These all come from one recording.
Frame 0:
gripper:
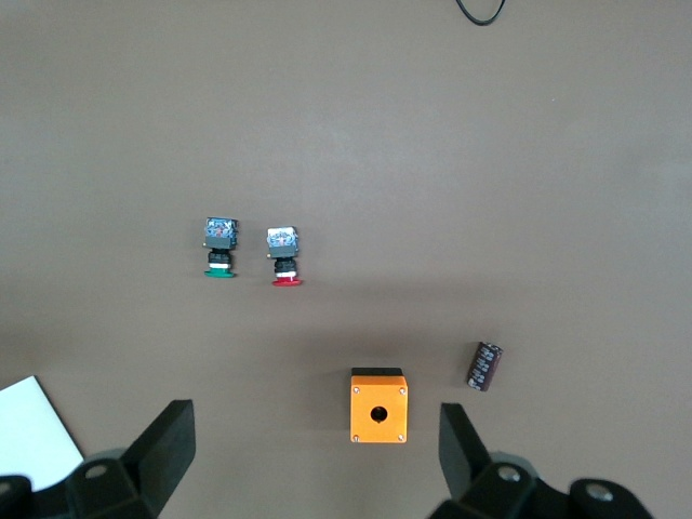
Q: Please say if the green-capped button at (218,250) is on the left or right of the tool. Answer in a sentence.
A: Relative to my fingers, the green-capped button at (218,250) is on my left.
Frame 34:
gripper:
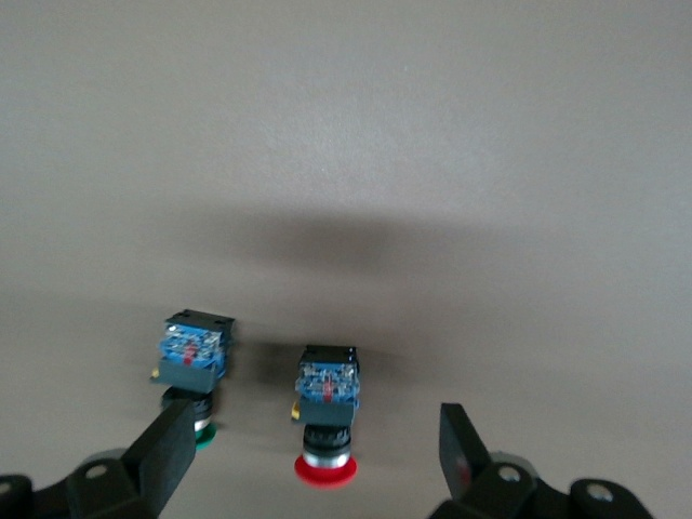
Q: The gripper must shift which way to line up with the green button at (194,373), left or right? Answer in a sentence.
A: Compared with the jaws, the green button at (194,373) is off to the left.
